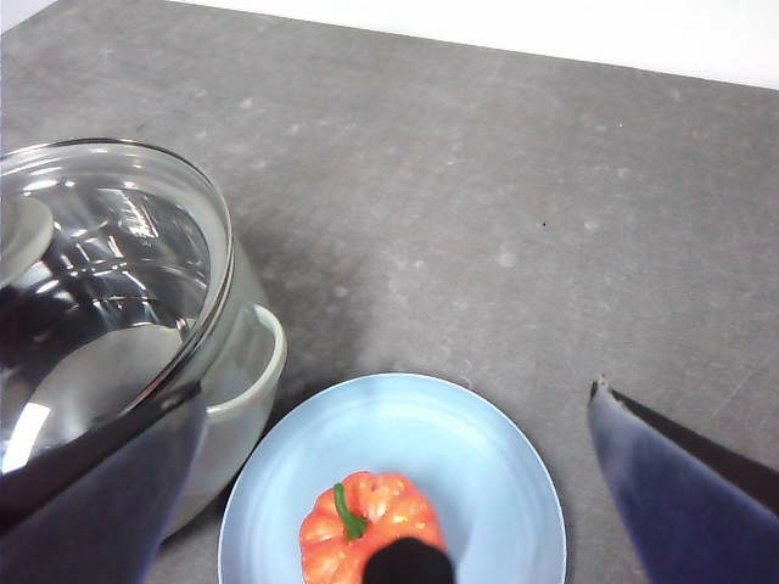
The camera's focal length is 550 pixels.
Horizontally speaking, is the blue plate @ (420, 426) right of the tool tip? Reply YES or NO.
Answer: YES
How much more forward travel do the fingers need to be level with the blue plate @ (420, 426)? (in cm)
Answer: Still 20 cm.
